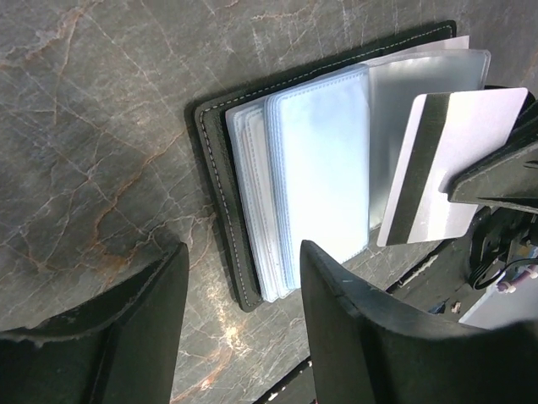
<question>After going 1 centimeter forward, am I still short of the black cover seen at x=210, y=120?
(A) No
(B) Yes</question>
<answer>(B) Yes</answer>
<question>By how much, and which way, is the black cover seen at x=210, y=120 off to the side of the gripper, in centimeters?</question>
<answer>Left by 1.1 centimeters.</answer>
